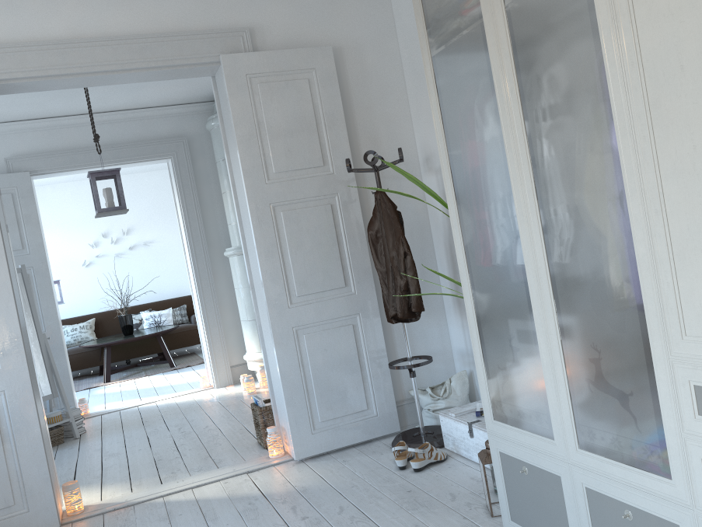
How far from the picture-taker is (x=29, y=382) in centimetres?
346

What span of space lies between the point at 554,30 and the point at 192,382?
5076mm

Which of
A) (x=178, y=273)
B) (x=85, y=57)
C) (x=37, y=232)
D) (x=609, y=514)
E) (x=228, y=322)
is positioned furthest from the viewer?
(x=178, y=273)

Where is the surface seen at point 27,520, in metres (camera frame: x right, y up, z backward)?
(-1.62, -1.29, -3.42)

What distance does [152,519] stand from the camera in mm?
3419

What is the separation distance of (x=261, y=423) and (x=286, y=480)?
2.36 feet

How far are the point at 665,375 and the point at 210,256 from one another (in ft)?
18.4

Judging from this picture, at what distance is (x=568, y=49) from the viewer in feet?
14.4

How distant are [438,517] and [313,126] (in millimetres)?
2260

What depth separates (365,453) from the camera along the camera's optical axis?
12.8ft

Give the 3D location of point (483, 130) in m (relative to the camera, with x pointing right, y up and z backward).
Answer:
(0.93, 0.94, -4.90)

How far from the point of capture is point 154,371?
8864 millimetres

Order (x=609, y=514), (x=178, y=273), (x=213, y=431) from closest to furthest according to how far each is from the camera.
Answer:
(x=609, y=514)
(x=213, y=431)
(x=178, y=273)

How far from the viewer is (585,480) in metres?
2.08

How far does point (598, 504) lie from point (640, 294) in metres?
1.99

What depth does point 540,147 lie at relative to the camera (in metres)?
4.34

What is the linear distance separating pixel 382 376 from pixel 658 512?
238cm

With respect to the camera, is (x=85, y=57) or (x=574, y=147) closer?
(x=85, y=57)

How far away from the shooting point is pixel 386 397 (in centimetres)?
412

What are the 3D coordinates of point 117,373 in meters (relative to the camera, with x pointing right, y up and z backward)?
(-3.16, -1.49, -9.27)

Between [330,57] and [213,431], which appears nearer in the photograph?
[330,57]

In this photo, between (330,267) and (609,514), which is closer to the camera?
(609,514)

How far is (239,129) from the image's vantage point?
3.86 m
